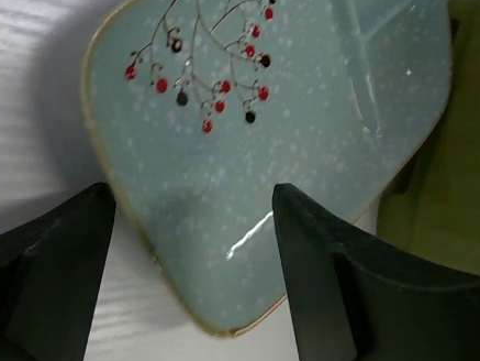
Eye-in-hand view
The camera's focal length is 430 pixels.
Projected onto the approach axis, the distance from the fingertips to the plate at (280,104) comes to 4.8 cm.
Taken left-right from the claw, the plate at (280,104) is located 3.8 cm to the right.
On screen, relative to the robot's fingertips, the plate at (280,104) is higher.
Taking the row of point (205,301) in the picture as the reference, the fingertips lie above it.
